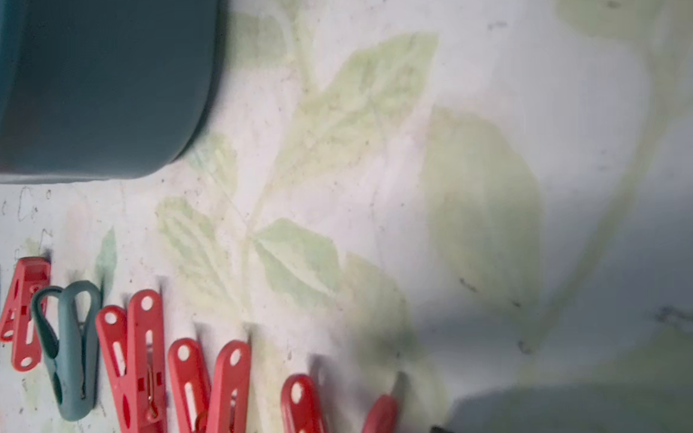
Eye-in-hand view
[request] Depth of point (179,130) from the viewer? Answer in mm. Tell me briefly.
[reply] Around 135mm.
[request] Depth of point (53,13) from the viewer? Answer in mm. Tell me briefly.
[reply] Around 91mm.
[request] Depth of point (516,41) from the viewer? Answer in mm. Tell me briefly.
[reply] Around 92mm.
